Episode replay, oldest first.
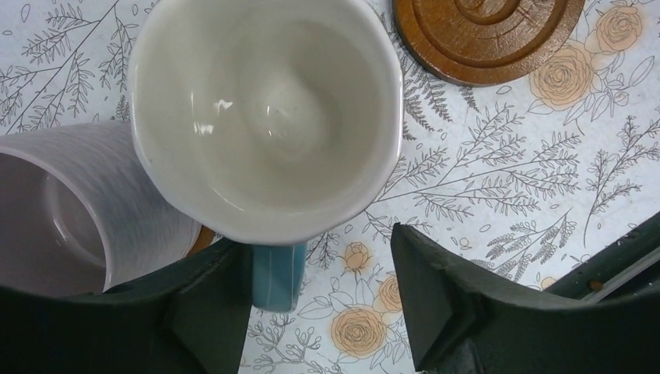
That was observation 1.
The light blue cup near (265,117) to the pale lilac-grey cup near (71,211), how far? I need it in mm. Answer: 182 millimetres.
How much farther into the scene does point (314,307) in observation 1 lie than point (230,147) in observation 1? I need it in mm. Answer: 127 millimetres.
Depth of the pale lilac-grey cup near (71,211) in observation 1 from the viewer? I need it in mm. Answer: 215 millimetres.
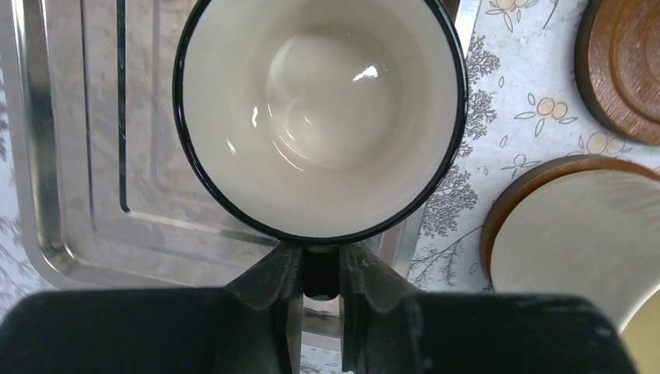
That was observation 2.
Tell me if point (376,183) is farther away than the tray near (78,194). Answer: No.
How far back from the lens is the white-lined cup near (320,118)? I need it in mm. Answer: 124 millimetres.
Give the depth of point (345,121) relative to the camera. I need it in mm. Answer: 123 millimetres.
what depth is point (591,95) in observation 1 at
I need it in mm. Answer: 208 millimetres.
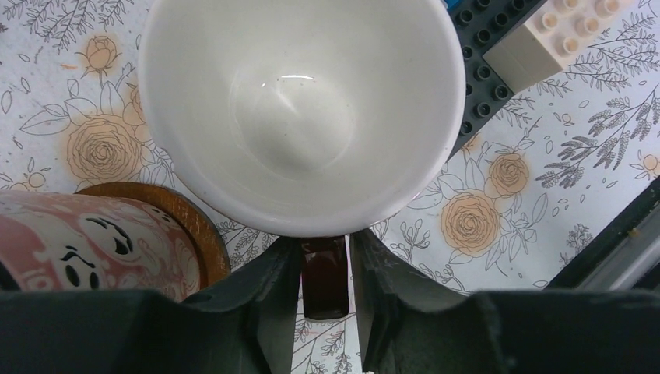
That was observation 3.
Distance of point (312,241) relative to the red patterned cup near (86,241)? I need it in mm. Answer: 70 millimetres.
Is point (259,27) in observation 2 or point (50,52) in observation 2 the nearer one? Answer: Point (259,27) in observation 2.
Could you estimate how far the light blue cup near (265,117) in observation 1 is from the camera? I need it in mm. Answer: 114 millimetres.
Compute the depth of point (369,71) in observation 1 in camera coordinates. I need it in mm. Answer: 97 millimetres.
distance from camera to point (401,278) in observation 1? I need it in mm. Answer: 137 millimetres.
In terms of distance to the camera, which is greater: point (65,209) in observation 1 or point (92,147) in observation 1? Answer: Point (65,209) in observation 1.
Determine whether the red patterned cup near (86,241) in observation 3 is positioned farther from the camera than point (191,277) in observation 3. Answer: No.
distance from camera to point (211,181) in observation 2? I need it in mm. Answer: 107 millimetres.
